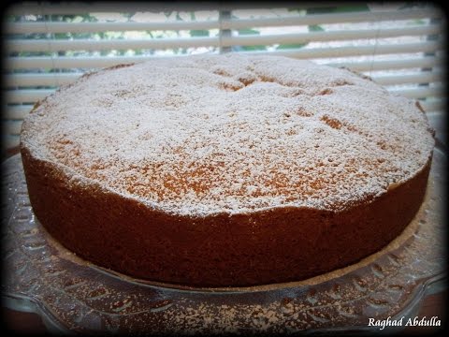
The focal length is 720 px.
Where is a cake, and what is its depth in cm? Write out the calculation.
Position in the image: (225, 169)
Opposite edges: (23, 167), (427, 167)
Size in pixels = 427 - 23 = 404 px
Physical size ≈ 23.5 cm
Depth = focal length * physical size / size in pixels = 720 * 23.5 / 404 = 41.9 cm
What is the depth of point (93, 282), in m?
0.406
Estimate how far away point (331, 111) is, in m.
0.452
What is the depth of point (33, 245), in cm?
43.4
